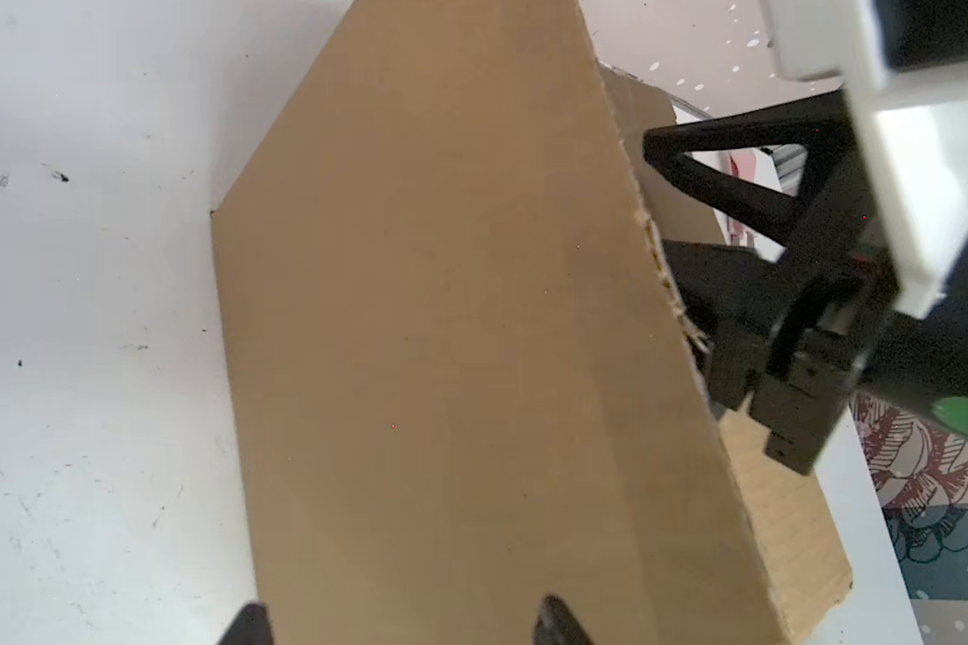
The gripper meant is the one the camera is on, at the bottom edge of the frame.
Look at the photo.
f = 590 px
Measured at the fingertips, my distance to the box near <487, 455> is 6.5 centimeters.
